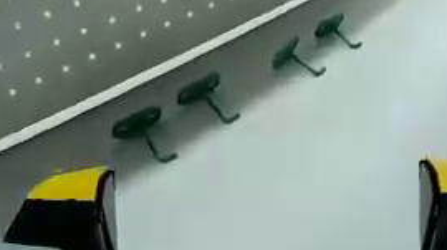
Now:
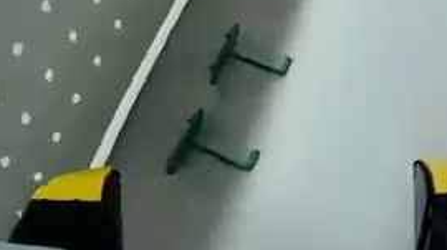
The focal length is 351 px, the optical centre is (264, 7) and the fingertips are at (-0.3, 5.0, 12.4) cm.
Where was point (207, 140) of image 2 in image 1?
[152, 134]
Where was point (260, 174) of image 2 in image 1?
[169, 169]
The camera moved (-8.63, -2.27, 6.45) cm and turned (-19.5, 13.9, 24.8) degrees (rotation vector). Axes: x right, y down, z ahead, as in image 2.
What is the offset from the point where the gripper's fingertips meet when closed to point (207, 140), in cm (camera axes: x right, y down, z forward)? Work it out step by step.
In image 1: (152, 134)
Lens distortion: large, but it mostly cancels out here
Without the rotation = (152, 134) rotated by (19.5, -13.9, -24.8) degrees = (107, 71)
Parallax in x = 107 - 207 = -100 px
Pixels from centre = 107 - 264 = -157 px
Depth = (focal length × move right - pixels from centre × move ahead) / parallax = (351 × (-8.63) - (-157) × 6.45) / (-100) = (-3029.13 - (-1012.65)) / (-100) = -2016.48 / (-100) = 20.2 cm
Right of the camera ≈ -3.5 cm
Down from the camera ≈ 8.2 cm
From the fingertips = (right, down, depth) - fingertips = (-3.5, 8.2, 20.2) - (-0.3, 5.0, 12.4) = (-3.2, 3.2, 7.8) cm
Between the fingers? no
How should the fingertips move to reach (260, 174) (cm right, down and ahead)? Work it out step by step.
In image 1: (169, 169)
Lens distortion: large, but it mostly cancels out here
Without the rotation = (169, 169) rotated by (19.5, -13.9, -24.8) degrees = (140, 90)
Parallax in x = 140 - 260 = -120 px
Pixels from centre = 140 - 264 = -124 px
Depth = (focal length × move right - pixels from centre × move ahead) / parallax = (351 × (-8.63) - (-124) × 6.45) / (-120) = (-3029.13 - (-799.8)) / (-120) = -2229.33 / (-120) = 18.6 cm
Right of the camera ≈ -0.2 cm
Down from the camera ≈ 9.6 cm
From the fingertips = (right, down, depth) - fingertips = (-0.2, 9.6, 18.6) - (-0.3, 5.0, 12.4) = (0.1, 4.6, 6.2) cm
Between the fingers? no
